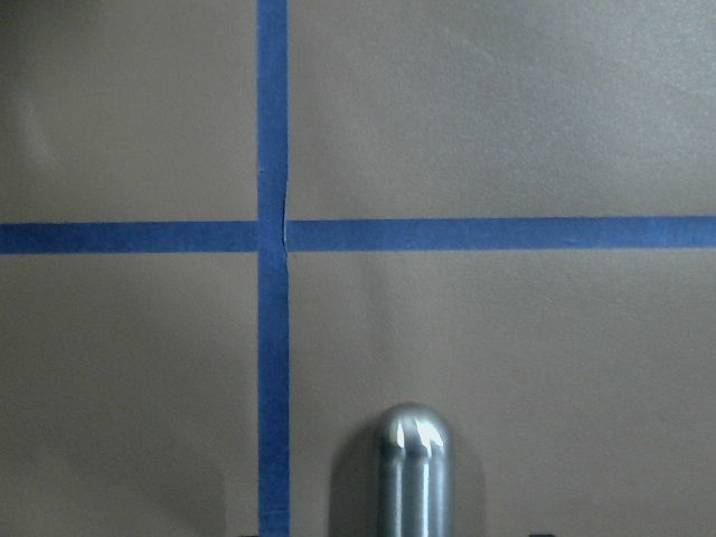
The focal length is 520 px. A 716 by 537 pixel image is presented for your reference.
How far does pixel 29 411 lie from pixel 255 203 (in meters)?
0.097

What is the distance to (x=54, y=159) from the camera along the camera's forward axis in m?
0.165

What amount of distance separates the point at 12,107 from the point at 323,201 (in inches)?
4.12

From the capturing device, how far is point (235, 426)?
16.1cm

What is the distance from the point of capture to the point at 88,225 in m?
0.164

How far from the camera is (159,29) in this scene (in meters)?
0.165

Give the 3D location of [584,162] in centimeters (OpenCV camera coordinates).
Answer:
(6.9, -3.3, 16.0)

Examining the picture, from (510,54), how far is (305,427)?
132 millimetres

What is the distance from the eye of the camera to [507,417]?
15.9cm

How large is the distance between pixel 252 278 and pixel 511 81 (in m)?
0.101

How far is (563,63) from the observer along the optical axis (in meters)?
0.161

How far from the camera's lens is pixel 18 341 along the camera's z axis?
16.4cm

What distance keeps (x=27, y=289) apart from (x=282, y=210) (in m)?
0.085

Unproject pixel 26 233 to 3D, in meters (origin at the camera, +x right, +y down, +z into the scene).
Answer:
(-0.106, -0.012, 0.165)

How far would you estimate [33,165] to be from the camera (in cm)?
16.5

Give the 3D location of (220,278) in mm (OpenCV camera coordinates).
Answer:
(-43, 2, 163)

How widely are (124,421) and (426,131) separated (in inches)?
5.14

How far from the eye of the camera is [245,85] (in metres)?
0.164
